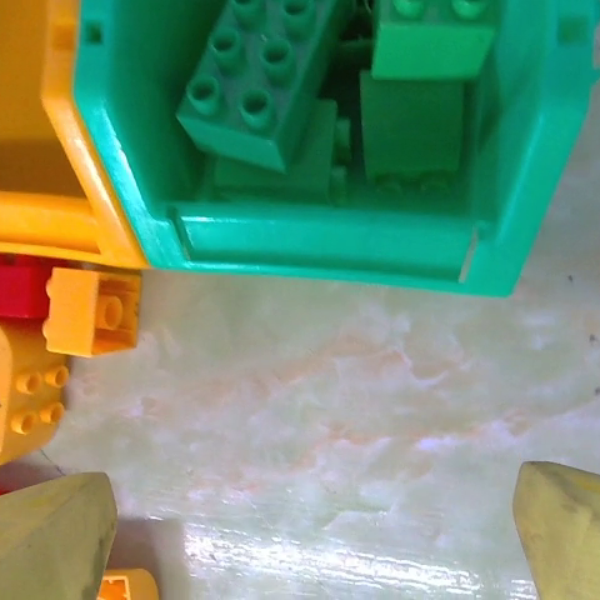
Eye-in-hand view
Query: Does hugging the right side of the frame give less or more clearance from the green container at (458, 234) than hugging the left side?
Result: less
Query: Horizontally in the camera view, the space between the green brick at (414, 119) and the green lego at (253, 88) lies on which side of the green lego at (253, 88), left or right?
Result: right
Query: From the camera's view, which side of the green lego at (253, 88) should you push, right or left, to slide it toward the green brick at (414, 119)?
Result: left
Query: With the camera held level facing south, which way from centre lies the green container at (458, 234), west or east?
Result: west
